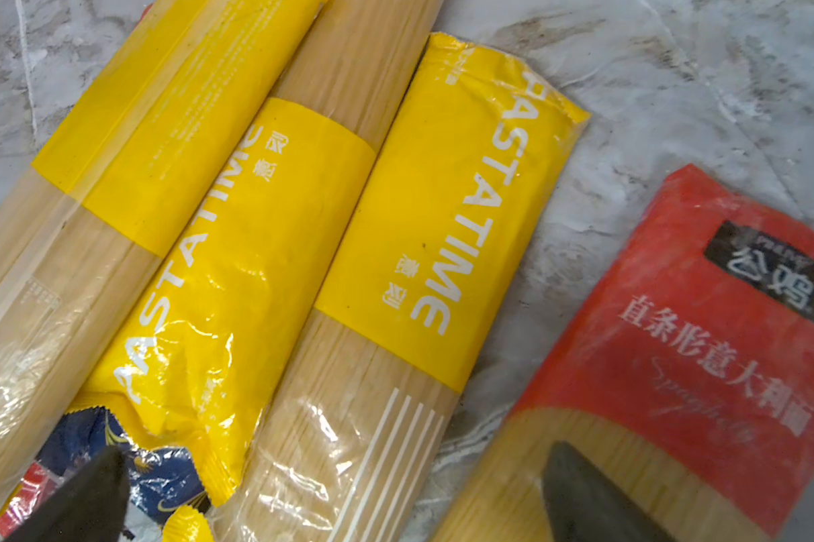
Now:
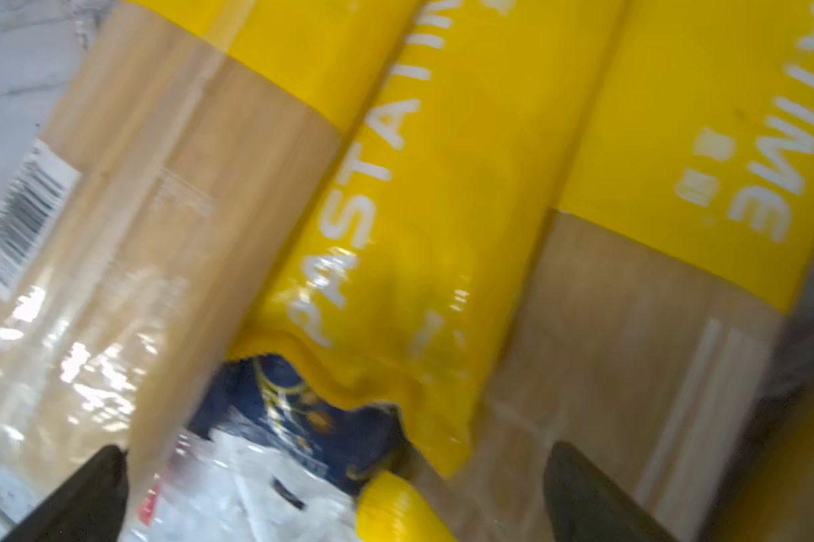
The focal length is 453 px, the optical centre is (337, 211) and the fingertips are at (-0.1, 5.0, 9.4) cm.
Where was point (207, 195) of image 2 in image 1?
[57, 295]
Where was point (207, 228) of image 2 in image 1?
[55, 317]
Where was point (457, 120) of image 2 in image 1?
[229, 248]
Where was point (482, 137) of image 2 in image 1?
[246, 259]
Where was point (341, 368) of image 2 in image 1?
[150, 420]
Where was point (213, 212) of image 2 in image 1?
[60, 306]
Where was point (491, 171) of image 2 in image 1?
[251, 282]
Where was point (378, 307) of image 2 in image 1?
[173, 375]
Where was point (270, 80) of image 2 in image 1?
[107, 222]
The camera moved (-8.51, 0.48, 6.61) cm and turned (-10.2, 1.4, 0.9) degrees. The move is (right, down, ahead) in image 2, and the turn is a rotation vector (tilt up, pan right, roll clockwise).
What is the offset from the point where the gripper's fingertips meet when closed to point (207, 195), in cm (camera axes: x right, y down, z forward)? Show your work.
Match in image 1: (57, 295)
Lens distortion: small
With the camera's turn undone = (57, 295) rotated by (10.2, -1.4, -0.9) degrees = (47, 219)
Parallax in x = 47 − 207 = -160 px
Pixels from centre = 47 − 337 = -290 px
Depth = (focal length × move right − pixels from centre × move ahead) ÷ parallax = (453 × (-8.51) − (-290) × 6.61) ÷ (-160) = (-3855.03 − (-1916.9)) ÷ (-160) = -1938.13 ÷ (-160) = 12.1 cm
Right of the camera = (x − centre x) × depth ÷ focal length = (207 − 337) × 12.1 ÷ 453 = -3.5 cm
Down from the camera = (y − centre y) × depth ÷ focal length = (195 − 211) × 12.1 ÷ 453 = -0.4 cm
Offset = (right, down, depth) − fingertips = (-3.5, -0.4, 12.1) − (-0.1, 5.0, 9.4) = (-3.4, -5.4, 2.7) cm
Between the fingers? no
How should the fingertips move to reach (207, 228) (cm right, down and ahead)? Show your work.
Match in image 1: (55, 317)
Lens distortion: small
With the camera's turn undone = (55, 317) rotated by (10.2, -1.4, -0.9) degrees = (48, 240)
Parallax in x = 48 − 207 = -159 px
Pixels from centre = 48 − 337 = -289 px
Depth = (focal length × move right − pixels from centre × move ahead) ÷ parallax = (453 × (-8.51) − (-289) × 6.61) ÷ (-159) = (-3855.03 − (-1910.29)) ÷ (-159) = -1944.74 ÷ (-159) = 12.2 cm
Right of the camera = (x − centre x) × depth ÷ focal length = (207 − 337) × 12.2 ÷ 453 = -3.5 cm
Down from the camera = (y − centre y) × depth ÷ focal length = (228 − 211) × 12.2 ÷ 453 = 0.5 cm
Offset = (right, down, depth) − fingertips = (-3.5, 0.5, 12.2) − (-0.1, 5.0, 9.4) = (-3.4, -4.5, 2.8) cm
Between the fingers? no
